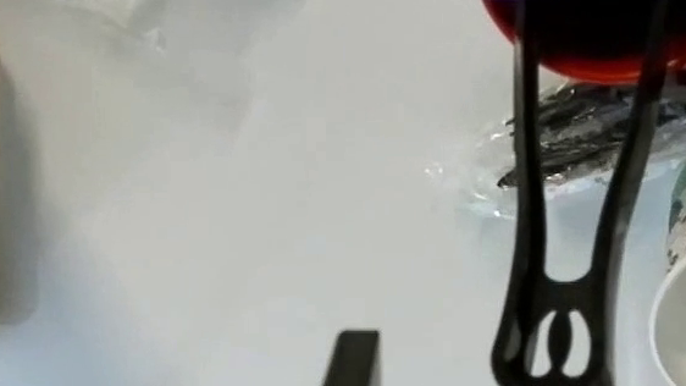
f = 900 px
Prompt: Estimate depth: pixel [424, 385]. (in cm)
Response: 49.0 cm

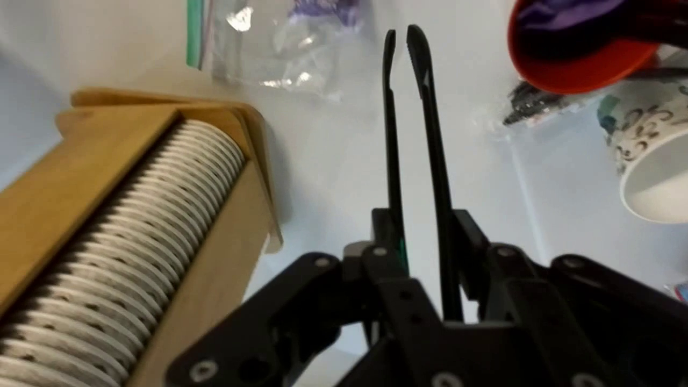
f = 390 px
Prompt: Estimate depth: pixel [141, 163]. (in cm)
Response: 35.4 cm

